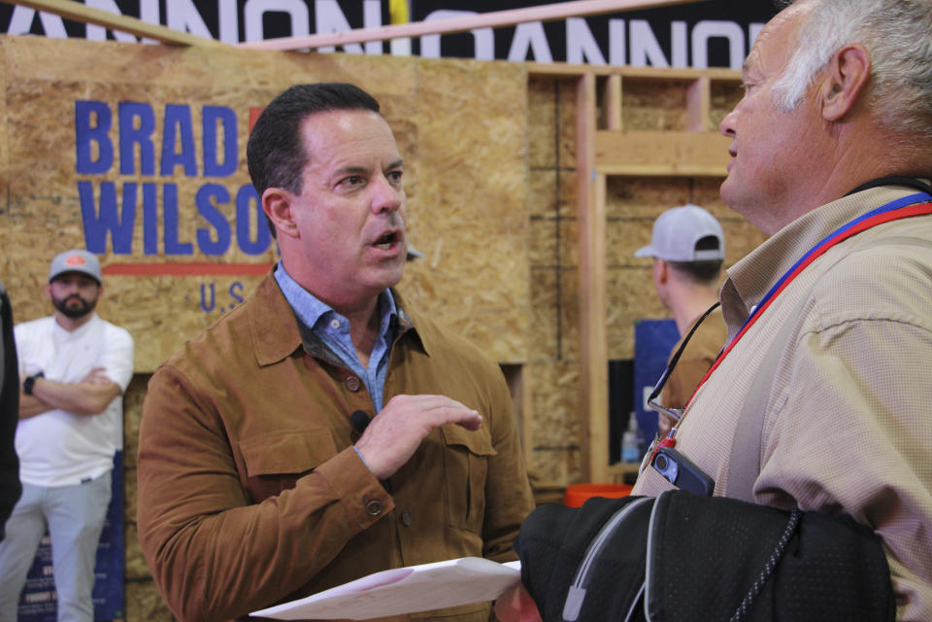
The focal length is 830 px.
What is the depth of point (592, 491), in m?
4.37
